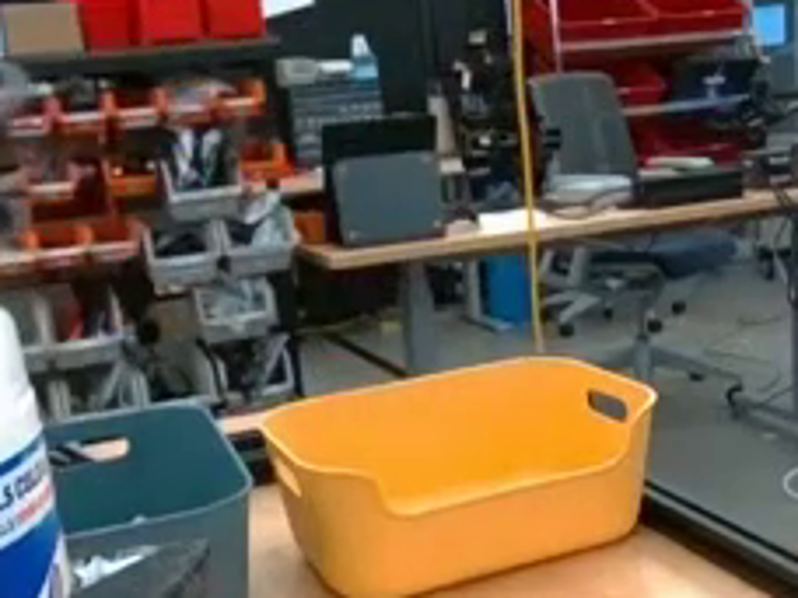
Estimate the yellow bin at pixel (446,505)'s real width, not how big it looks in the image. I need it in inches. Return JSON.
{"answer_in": 7.6}
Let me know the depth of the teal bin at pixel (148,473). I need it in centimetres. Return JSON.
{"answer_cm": 67.6}
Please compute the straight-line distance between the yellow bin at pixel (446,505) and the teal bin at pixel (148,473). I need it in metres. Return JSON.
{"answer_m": 0.206}
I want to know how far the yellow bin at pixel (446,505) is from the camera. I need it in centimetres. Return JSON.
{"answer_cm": 57.0}
